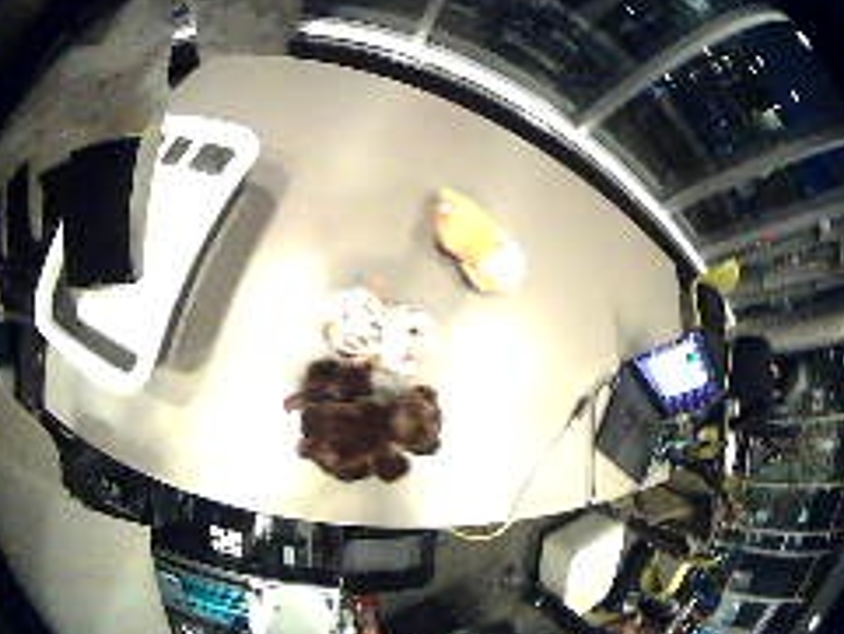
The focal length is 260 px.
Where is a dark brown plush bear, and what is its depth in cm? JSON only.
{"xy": [358, 432], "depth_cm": 30.4}
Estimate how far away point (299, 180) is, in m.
0.386
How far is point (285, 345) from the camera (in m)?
0.361
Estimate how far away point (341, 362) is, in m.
0.381
